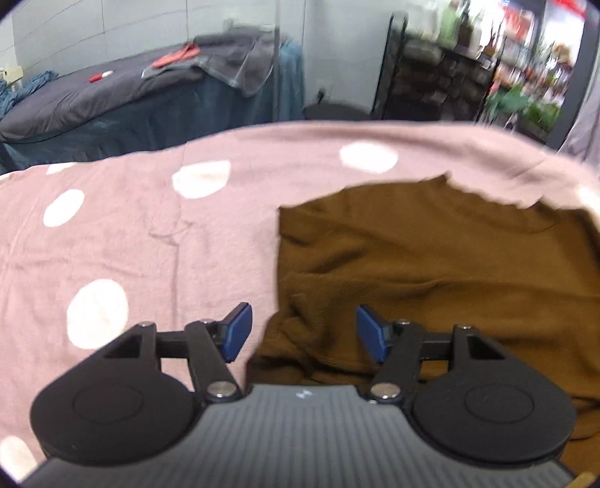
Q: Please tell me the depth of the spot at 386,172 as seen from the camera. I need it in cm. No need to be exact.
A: 31 cm
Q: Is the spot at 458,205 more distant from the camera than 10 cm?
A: yes
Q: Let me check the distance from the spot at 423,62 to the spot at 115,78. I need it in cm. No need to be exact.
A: 100 cm
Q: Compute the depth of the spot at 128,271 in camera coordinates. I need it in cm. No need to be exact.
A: 22 cm
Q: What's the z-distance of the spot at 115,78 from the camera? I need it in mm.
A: 634 mm
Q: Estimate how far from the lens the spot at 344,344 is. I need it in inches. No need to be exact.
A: 7 in
